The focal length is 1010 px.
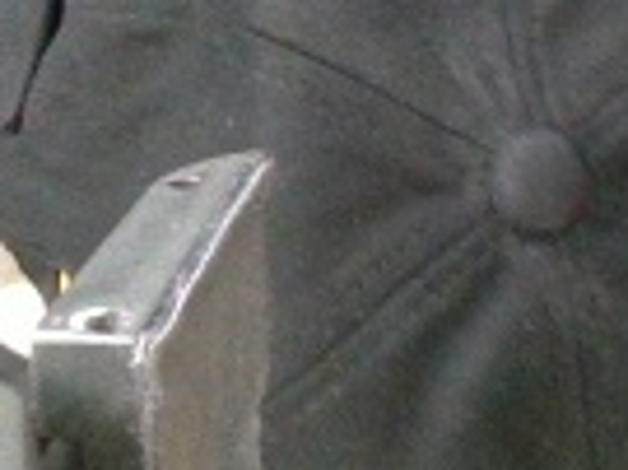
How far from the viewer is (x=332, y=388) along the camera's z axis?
166mm

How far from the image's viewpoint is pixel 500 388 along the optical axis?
16.7cm

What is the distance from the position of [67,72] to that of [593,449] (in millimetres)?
123

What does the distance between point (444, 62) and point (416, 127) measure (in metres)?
0.01

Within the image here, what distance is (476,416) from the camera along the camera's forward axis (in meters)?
0.17

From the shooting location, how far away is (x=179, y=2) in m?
0.19

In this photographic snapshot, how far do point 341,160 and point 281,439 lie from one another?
4.7 cm

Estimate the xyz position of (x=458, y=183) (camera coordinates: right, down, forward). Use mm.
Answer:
(23, -8, 162)

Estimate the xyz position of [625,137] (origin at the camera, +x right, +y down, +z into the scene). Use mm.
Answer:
(54, -17, 171)

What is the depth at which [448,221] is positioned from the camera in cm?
16.2

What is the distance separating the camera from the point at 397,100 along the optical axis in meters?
0.16

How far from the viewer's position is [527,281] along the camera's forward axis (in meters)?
0.16

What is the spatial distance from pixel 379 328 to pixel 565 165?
1.57 inches

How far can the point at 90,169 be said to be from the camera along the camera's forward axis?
209mm

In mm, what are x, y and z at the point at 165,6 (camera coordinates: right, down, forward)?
(-27, -42, 190)

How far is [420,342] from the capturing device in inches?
6.46

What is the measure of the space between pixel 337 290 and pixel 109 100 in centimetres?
6.8
